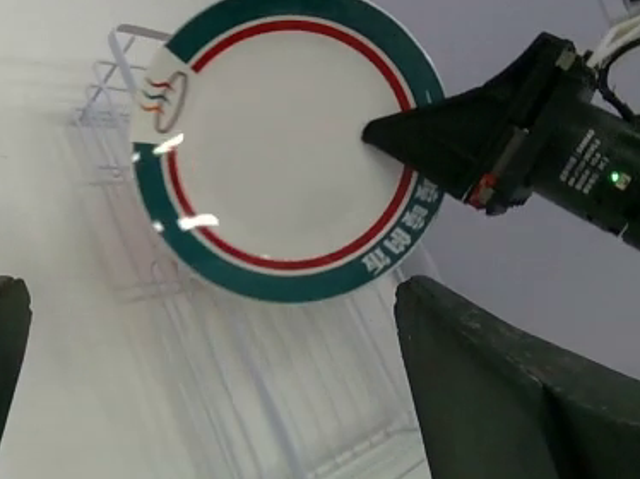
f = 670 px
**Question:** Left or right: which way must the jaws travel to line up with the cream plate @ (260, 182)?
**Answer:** right

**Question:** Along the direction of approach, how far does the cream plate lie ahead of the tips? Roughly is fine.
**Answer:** 20 cm

